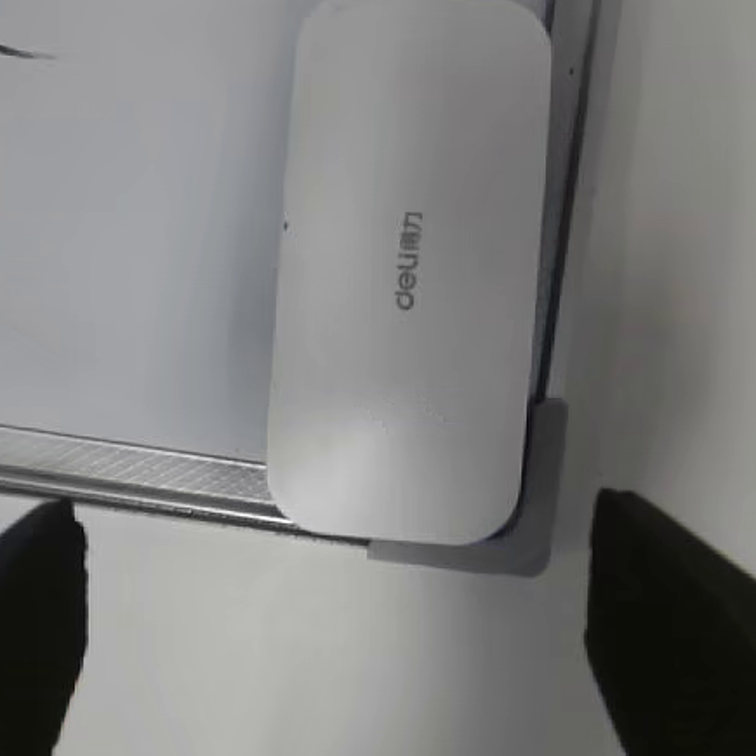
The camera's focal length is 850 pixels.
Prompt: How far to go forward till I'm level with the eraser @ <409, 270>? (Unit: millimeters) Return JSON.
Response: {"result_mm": 114}

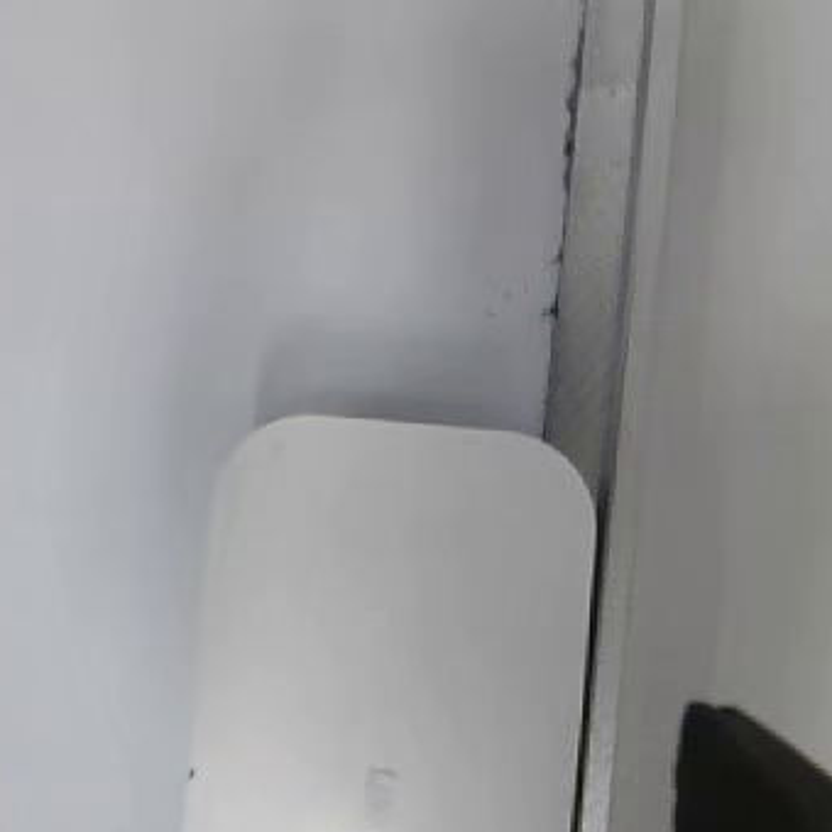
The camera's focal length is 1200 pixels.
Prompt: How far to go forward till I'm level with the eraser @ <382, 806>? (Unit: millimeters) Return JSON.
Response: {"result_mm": 71}

